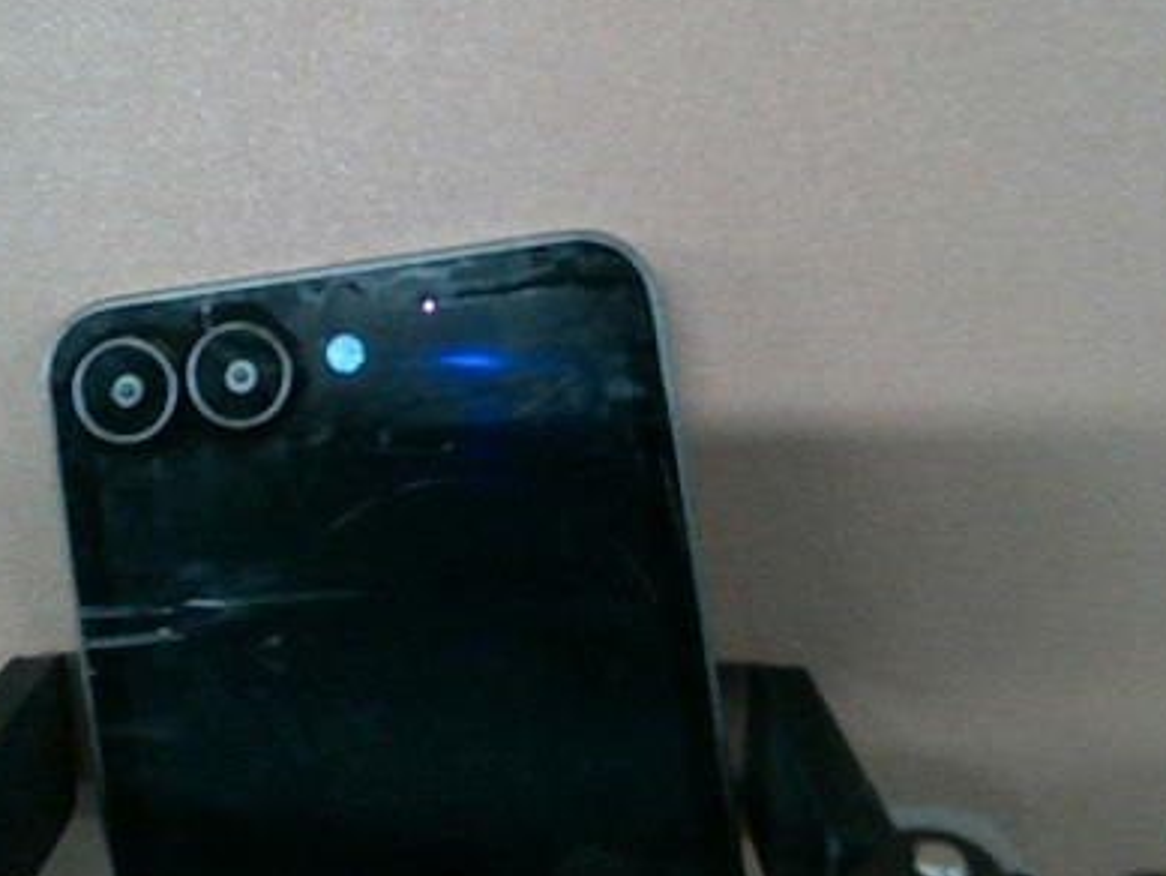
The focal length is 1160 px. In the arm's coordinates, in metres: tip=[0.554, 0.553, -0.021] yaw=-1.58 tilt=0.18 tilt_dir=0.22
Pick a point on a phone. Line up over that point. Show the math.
Phone: pixel (406, 715)
Spot straight below the gripper: (419, 694)
Gap right in the picture ≈ 0.001 m
Gap up in the picture ≈ 0.008 m
Picture right, in the arm's axes = (cos(yaw), sin(yaw)) = (cos(-1.58), sin(-1.58)) = (-0.009, -1.000)
Picture up, in the arm's axes = (-sin(yaw), cos(yaw)) = (1.000, -0.009)
Move = gap right · picture right + gap up · picture up = 0.001 · (-0.009, -1.000) + 0.008 · (1.000, -0.009) = (0.008, -0.001) m
Goal = tip + move = (0.554, 0.553) + (0.008, -0.001) = (0.562, 0.552) m
Distance to move = √(0.008² + (-0.001)²) = 0.008 m
Already lined up (within 0.02 m)? 0.008 < 0.02, so yes
